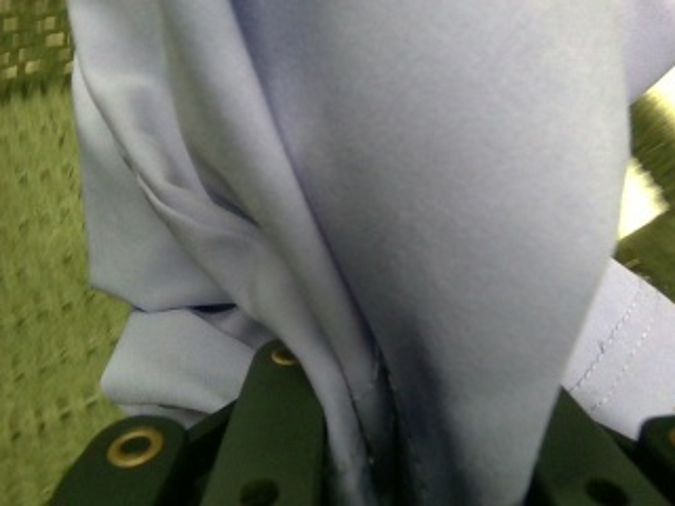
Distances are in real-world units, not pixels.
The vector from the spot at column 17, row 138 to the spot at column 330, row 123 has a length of 10 inches.
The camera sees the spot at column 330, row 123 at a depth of 2 inches.
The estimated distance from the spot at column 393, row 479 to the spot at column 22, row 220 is 8 inches.
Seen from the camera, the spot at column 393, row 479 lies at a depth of 3 inches.
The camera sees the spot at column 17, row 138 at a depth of 9 inches.
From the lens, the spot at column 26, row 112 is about 9 inches away.
